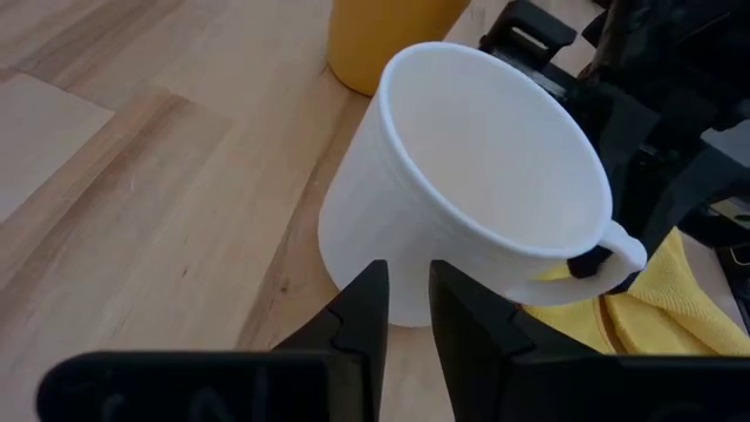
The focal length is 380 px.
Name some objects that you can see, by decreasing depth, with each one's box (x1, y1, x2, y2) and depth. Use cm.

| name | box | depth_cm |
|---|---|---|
| yellow cloth | [524, 230, 750, 355] | 22.6 |
| yellow cup | [328, 0, 470, 95] | 21.6 |

